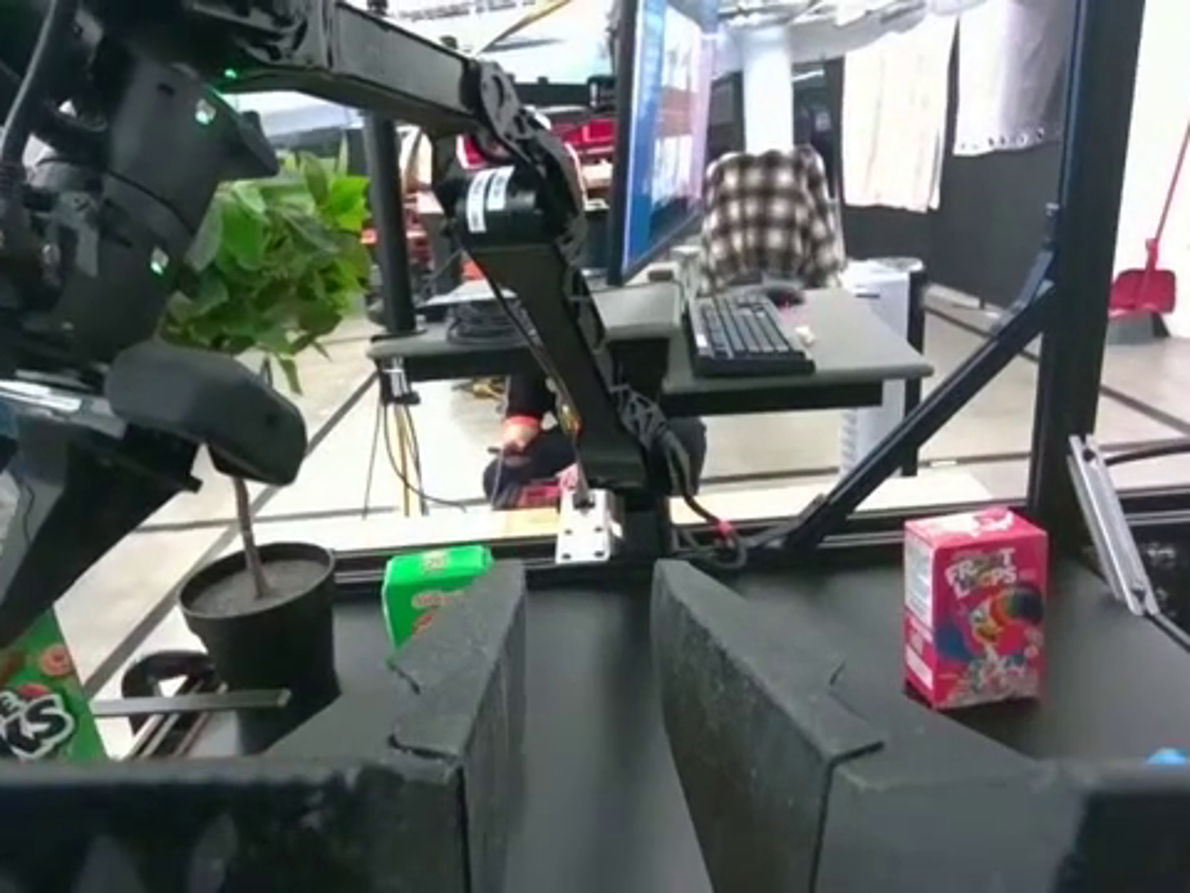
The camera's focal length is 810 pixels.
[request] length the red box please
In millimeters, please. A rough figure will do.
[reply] 127
